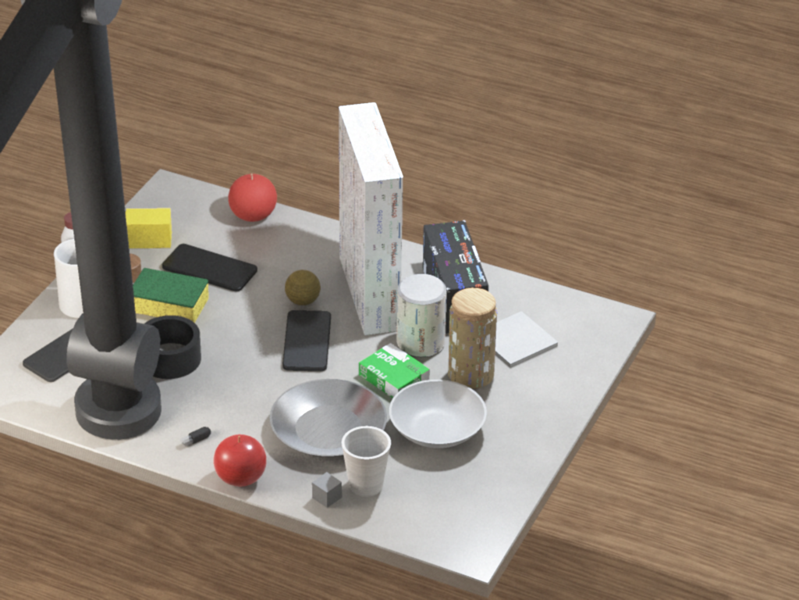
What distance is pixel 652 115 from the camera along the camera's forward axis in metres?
5.286

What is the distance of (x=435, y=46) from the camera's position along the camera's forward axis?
5498 mm

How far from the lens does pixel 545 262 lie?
15.943 ft

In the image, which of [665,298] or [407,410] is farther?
[665,298]

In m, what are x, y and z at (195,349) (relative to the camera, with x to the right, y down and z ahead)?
(-0.308, 0.075, 3.613)

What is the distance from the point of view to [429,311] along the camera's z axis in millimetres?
3606

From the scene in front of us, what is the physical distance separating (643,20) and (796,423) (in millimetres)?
1437

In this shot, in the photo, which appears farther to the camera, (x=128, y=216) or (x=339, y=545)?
(x=128, y=216)

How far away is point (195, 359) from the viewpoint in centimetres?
362.3

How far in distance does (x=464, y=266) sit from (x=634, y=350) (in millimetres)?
293

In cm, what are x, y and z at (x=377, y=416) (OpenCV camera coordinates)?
(-3.3, 17.2, 352.8)

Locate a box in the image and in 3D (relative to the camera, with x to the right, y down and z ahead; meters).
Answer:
(370, 216), at (-0.044, -0.124, 3.565)

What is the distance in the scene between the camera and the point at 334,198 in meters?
5.027

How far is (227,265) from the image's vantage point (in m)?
3.827

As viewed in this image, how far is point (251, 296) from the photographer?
3.778 meters

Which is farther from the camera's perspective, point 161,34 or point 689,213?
point 161,34

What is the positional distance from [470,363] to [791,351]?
1261mm

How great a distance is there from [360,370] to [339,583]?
64.5 centimetres

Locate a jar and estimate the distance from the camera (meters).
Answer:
(472,337), 3.537 meters
